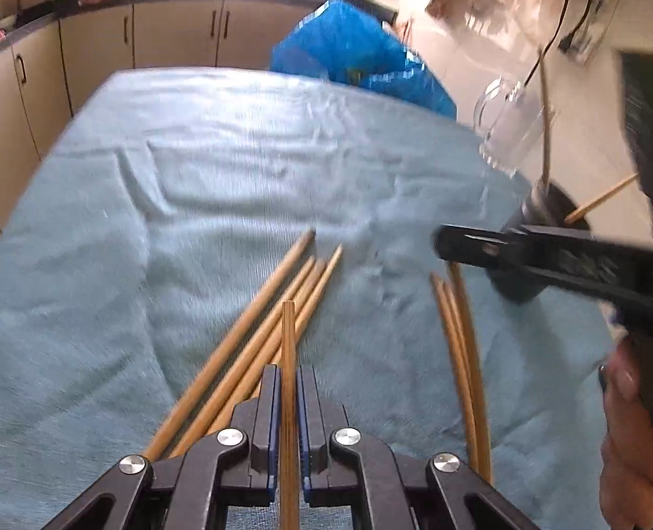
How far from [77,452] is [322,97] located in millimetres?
463

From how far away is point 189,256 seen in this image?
0.635ft

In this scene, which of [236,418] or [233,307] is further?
[233,307]

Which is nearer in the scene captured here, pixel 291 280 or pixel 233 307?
pixel 233 307

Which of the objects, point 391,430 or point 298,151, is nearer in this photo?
point 391,430

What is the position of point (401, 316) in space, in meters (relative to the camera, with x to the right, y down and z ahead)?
(0.053, 0.035, 0.218)

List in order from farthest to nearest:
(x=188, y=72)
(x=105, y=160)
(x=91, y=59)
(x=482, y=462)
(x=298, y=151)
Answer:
1. (x=91, y=59)
2. (x=188, y=72)
3. (x=298, y=151)
4. (x=105, y=160)
5. (x=482, y=462)

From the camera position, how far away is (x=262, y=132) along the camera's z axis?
308 mm

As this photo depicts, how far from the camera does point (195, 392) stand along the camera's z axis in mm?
142

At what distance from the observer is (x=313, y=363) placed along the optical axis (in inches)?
6.97

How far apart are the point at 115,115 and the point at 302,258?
0.916ft

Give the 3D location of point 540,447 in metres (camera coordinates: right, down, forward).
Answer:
(0.182, 0.141, 0.185)

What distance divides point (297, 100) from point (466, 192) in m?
0.244

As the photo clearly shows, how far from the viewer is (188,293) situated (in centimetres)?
17.8

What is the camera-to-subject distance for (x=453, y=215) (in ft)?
1.046

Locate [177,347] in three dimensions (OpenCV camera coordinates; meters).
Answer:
(-0.081, 0.045, 0.156)

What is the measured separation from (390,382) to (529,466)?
146 millimetres

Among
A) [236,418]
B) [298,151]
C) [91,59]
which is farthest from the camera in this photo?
[91,59]

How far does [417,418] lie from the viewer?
0.575ft

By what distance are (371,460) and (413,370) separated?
13.7 cm

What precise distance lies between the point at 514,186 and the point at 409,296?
366 mm

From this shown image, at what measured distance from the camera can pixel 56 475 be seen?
88mm

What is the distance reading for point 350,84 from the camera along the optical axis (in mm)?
711
